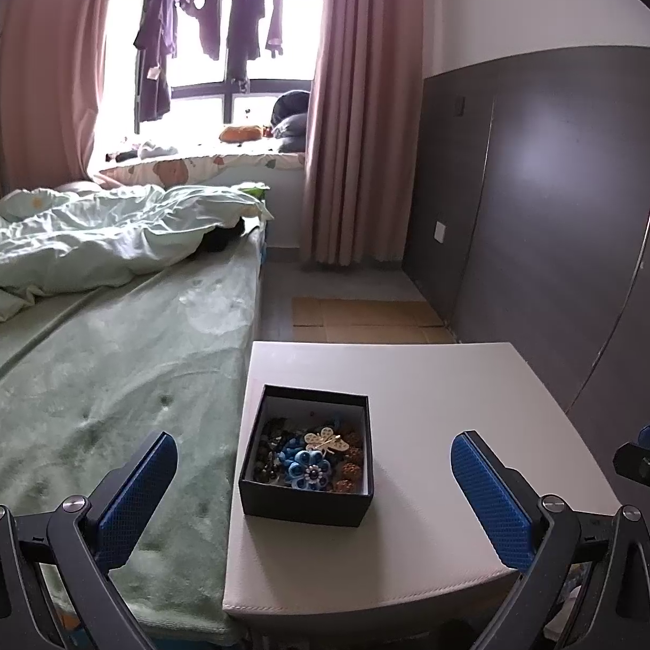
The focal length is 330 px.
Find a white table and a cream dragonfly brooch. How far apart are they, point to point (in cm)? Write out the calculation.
White table: pixel (443, 393), depth ≈ 40.3 cm
Cream dragonfly brooch: pixel (328, 442), depth ≈ 28.9 cm
Difference across the image ≈ 15.9 cm
Depth difference = 40.3 − 28.9 = 11.4 cm
Distance = √(difference across the image² + depth difference²) = √(15.9² + 11.4²) = 19.6 cm
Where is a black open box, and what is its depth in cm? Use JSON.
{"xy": [255, 491], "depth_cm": 22.9}
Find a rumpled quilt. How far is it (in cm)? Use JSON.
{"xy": [42, 248], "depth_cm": 54.6}
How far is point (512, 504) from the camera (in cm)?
6.5
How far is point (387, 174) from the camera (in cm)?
153.2
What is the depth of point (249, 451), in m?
0.253
